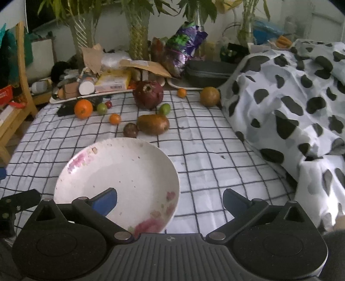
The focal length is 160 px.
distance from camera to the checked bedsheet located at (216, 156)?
About 30.3 centimetres.

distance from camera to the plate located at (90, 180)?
About 25.4 centimetres.

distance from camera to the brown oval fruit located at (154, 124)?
About 32.0 centimetres.

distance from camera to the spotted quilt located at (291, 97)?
About 32.8 centimetres.

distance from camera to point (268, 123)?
About 30.1 centimetres.

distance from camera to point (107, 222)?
About 6.5 centimetres.

